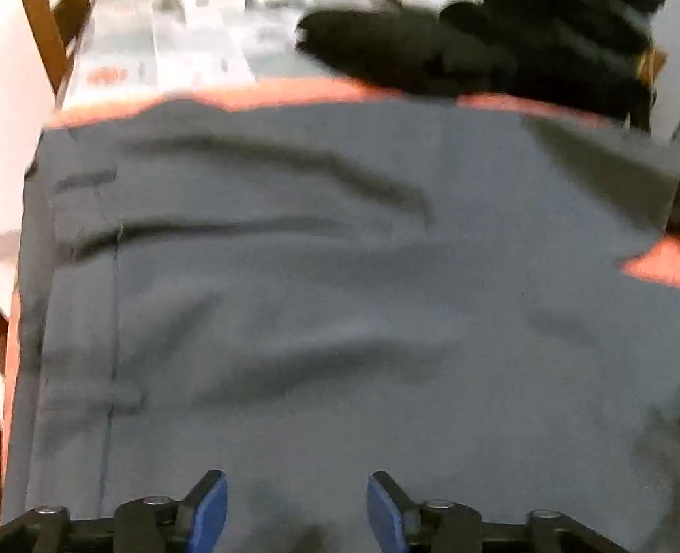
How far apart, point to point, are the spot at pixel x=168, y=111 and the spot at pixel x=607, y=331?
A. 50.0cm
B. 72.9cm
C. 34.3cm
C. 34.3cm
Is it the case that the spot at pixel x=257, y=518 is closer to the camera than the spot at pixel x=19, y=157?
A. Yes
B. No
A. Yes
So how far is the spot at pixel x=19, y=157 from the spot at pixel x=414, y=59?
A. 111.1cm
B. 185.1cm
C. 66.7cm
A. 111.1cm
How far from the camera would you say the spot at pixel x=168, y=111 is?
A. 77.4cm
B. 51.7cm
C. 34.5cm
C. 34.5cm
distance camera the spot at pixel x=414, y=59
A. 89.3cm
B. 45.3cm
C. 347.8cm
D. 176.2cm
B. 45.3cm
